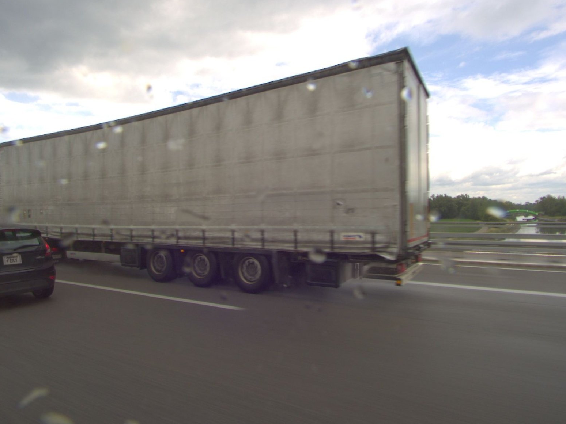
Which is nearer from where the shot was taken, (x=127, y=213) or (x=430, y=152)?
(x=430, y=152)

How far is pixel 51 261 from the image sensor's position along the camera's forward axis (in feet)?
17.0

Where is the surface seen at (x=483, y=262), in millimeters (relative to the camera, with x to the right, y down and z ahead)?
(6316, 1548, 11727)

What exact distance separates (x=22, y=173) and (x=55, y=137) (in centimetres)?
217

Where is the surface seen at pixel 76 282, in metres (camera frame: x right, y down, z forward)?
(-3.26, 1.07, 5.48)

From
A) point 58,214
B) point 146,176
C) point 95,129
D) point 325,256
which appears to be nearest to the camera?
point 325,256

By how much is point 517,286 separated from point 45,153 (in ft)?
42.7

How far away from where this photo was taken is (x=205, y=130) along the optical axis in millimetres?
7667

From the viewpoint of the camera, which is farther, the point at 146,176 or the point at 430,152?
the point at 146,176

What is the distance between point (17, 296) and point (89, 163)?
18.6 ft

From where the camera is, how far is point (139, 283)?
819 cm

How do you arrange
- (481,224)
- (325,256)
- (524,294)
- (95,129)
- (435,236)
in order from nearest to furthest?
(435,236) < (325,256) < (524,294) < (95,129) < (481,224)

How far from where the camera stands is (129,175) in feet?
28.9

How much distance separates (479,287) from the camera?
7.72m

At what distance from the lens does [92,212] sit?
374 inches

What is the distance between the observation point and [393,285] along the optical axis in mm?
7803

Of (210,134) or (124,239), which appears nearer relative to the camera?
(210,134)

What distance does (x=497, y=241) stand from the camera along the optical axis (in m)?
12.0

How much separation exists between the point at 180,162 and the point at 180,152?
215 millimetres

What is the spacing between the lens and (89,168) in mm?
9578

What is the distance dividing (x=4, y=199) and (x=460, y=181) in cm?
1401

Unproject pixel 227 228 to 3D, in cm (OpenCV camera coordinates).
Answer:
(-114, 31, 727)

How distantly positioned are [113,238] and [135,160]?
6.72ft
